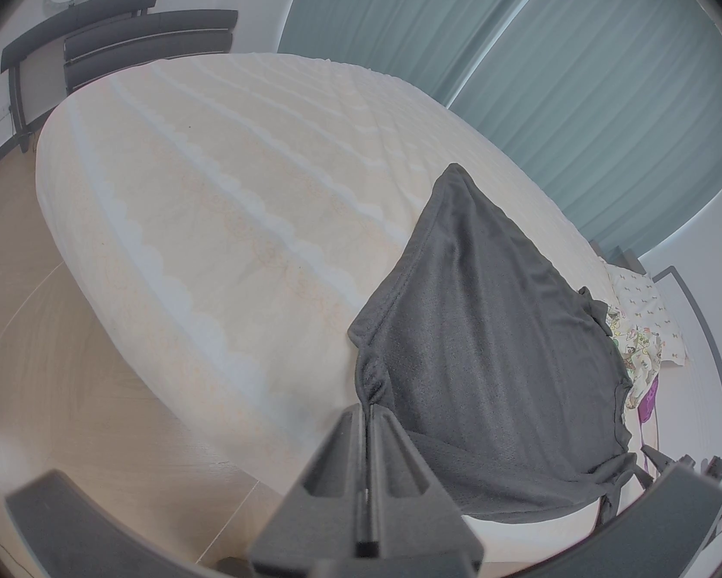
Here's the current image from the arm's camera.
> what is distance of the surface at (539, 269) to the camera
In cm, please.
26.4 cm
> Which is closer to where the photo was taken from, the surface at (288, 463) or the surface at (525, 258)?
the surface at (288, 463)
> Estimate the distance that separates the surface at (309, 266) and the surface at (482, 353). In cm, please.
13.7 cm
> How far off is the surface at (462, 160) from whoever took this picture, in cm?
42.5 cm
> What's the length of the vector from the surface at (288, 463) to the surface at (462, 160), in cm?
56.0 cm
